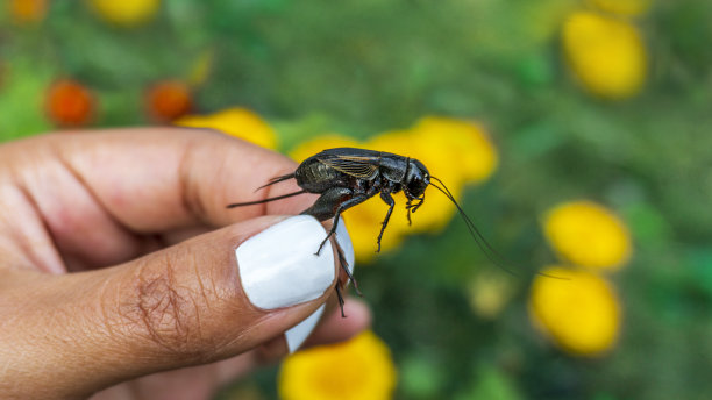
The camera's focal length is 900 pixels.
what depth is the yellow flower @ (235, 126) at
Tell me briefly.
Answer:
Depth: 385 mm.
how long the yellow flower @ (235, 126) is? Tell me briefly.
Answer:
Estimated 42 mm.
